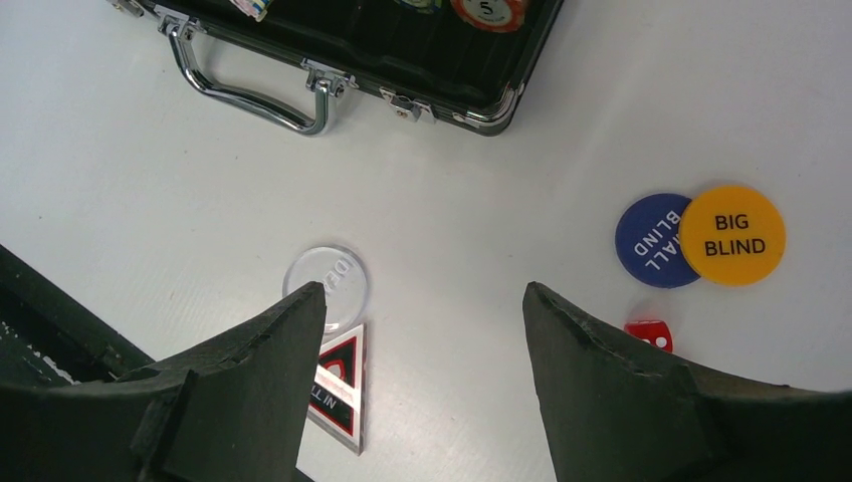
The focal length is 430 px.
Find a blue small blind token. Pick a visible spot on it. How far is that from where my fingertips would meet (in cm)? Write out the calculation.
Where the fingertips would meet: at (424, 290), depth ≈ 14.9 cm
Blue small blind token: at (649, 251), depth ≈ 21.6 cm
Forward = object depth - fingertip depth = 21.6 - 14.9 = 6.7 cm
Right of the fingertips ≈ 11.2 cm
Down from the fingertips ≈ -1.2 cm
Distance = sqrt(forward^2 + right^2 + down^2) = sqrt(6.7^2 + 11.2^2 + (-1.2)^2) = 13.1 cm
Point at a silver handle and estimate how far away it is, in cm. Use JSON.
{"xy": [327, 84], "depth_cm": 22.7}
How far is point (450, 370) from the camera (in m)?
0.233
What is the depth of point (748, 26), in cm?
21.9
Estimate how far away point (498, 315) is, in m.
0.231
